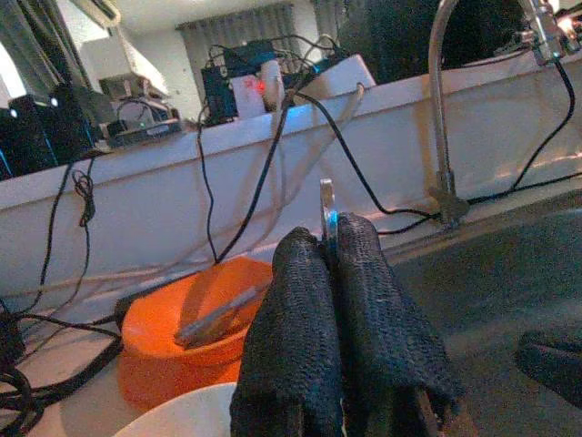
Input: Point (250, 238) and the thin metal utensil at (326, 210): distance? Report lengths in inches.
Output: 18.8 inches
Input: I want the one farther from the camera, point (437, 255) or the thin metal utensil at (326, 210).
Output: point (437, 255)
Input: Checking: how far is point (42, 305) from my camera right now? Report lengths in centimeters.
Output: 51.5 centimeters
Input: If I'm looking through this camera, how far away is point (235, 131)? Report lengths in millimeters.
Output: 503 millimeters
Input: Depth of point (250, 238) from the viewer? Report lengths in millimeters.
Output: 564 millimeters
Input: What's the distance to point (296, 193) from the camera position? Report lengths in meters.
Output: 0.560 meters
